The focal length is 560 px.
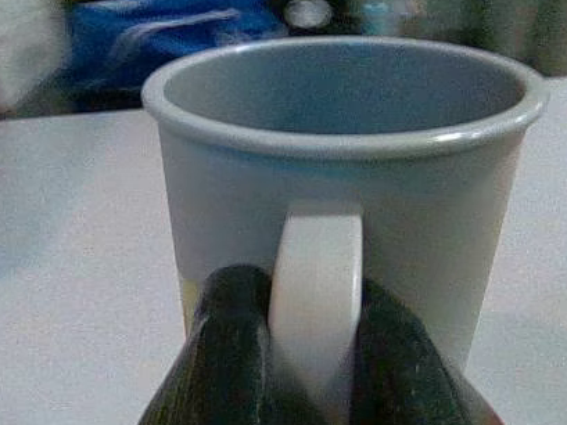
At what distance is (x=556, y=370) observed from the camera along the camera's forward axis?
0.840 feet

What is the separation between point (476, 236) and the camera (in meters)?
0.109

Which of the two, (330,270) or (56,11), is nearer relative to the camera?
(330,270)

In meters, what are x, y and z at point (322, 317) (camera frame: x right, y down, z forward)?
(0.005, 0.014, 0.074)

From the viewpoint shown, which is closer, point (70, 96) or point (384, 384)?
point (384, 384)

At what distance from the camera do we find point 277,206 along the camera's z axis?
0.095 metres

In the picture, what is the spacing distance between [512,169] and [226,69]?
0.252 ft

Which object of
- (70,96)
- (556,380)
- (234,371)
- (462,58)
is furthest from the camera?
(70,96)

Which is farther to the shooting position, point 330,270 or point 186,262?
point 186,262

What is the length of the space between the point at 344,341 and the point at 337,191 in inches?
1.06

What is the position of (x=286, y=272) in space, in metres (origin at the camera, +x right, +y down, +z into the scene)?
(0.000, 0.008, 0.079)

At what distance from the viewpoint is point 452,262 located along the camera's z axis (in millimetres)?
108

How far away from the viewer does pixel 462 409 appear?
0.061 m

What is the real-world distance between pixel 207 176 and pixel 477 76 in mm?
75

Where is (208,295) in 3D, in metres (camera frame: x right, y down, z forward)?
(-0.011, 0.012, 0.079)

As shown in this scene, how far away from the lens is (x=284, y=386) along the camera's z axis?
7.3 cm

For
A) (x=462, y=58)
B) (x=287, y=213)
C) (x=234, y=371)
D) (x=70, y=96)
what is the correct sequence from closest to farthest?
(x=234, y=371), (x=287, y=213), (x=462, y=58), (x=70, y=96)

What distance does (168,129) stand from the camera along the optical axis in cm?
10.4

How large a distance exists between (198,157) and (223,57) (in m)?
0.057

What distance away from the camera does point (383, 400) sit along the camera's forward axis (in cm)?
6.2

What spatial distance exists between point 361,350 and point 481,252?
55 mm

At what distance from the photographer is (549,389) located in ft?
0.809

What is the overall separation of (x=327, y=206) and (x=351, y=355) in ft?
0.088
